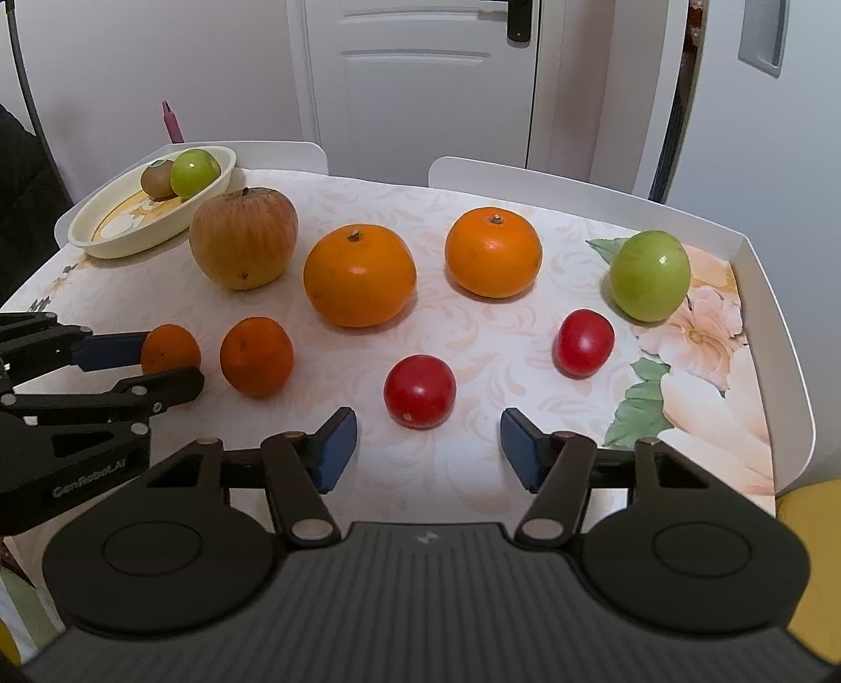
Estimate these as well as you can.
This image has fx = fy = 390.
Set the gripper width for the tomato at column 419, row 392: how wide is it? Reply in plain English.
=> Looks like 31 millimeters.
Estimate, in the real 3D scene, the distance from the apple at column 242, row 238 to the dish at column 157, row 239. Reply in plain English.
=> ~142 millimeters
